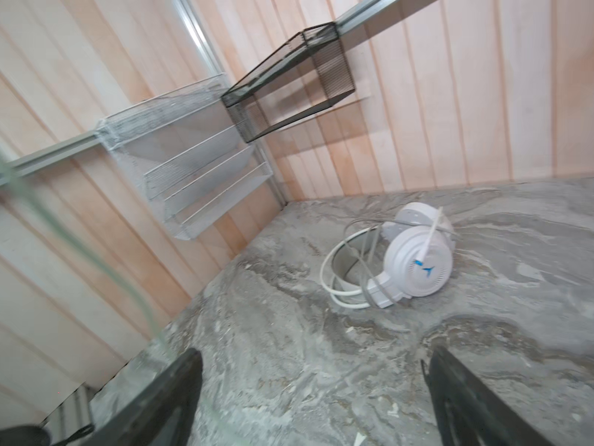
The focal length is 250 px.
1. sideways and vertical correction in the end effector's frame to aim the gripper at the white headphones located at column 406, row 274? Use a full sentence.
The sideways and vertical offset from the gripper's axis to the white headphones located at column 406, row 274 is 128 mm to the right and 127 mm down.
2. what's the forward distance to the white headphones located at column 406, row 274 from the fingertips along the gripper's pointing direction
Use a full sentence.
Measured along the approach axis, the fingertips are short of the white headphones located at column 406, row 274 by 203 mm.
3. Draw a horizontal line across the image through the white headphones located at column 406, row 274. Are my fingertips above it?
No.
